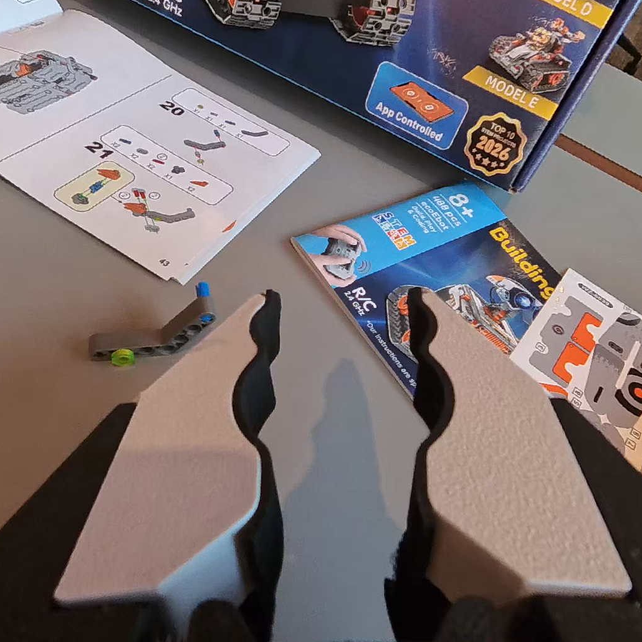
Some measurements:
Not the pixel distance, the real one: how far is the point at (104,498) from the point at (222,589)?

About 2.2cm.

What's the camera depth reading for the point at (80,206)?

About 23.8cm.

ok so the point at (241,177) and the point at (104,498), which one is further away from the camera in this shot

The point at (241,177).

is the camera less than 10cm away from the point at (412,493)
(Y/N)

N.

Depth-wise, which is further back, the point at (222,589) or the point at (527,301)?

The point at (527,301).

What is the distance between the camera and the point at (522,279)?

About 26.2cm.

